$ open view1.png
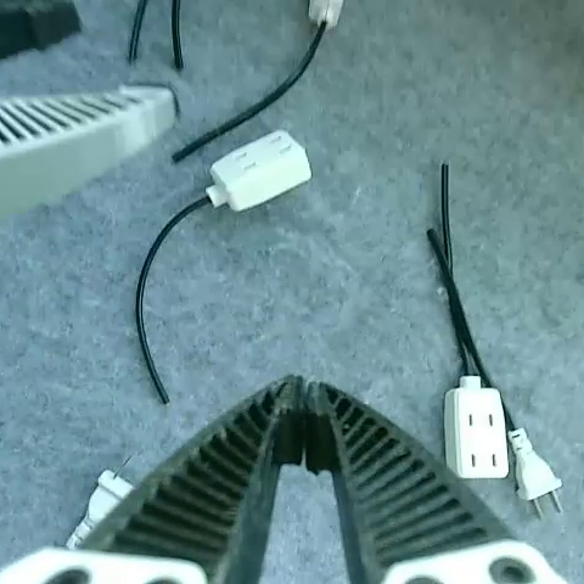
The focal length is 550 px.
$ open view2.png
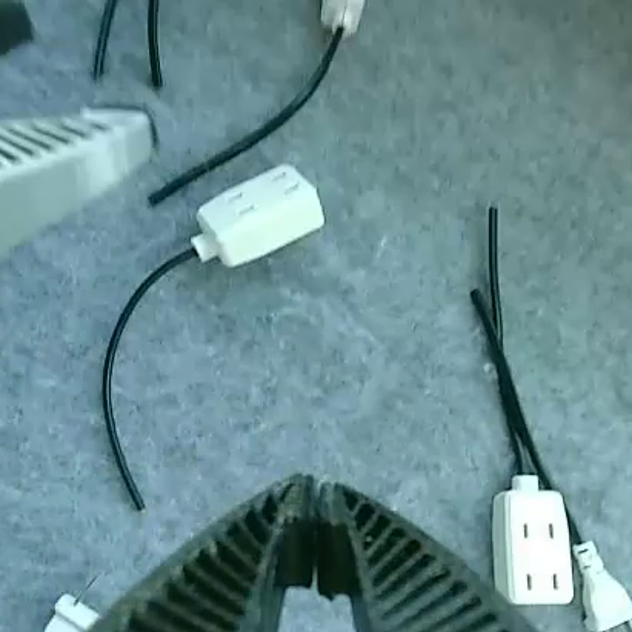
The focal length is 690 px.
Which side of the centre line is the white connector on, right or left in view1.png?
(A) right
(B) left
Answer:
B
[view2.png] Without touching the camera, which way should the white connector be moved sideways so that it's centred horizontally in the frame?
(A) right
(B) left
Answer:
A
